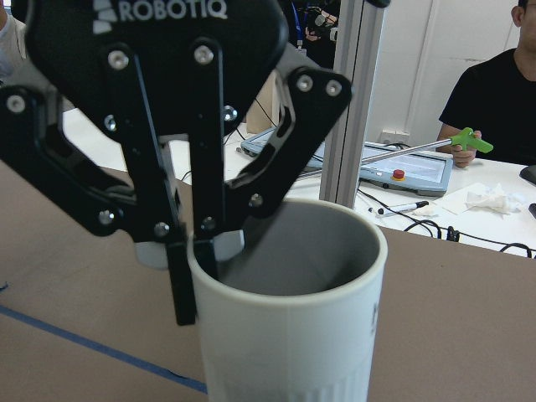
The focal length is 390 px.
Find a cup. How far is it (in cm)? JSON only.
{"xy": [285, 335], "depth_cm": 13.6}
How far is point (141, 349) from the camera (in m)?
0.46
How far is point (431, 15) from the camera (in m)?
2.14
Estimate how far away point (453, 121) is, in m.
1.45
